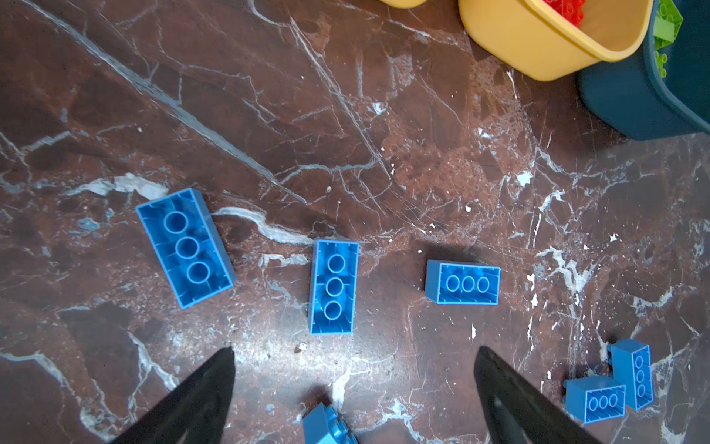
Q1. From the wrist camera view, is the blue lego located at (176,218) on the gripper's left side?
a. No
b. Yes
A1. b

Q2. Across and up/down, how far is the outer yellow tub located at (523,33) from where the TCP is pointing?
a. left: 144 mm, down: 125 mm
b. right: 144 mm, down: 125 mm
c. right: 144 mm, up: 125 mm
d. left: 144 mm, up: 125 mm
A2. c

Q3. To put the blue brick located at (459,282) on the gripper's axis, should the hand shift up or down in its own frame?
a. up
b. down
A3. b

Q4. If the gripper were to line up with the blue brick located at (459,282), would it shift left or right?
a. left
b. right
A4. b

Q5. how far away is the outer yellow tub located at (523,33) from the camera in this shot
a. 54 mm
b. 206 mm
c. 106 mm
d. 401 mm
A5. b

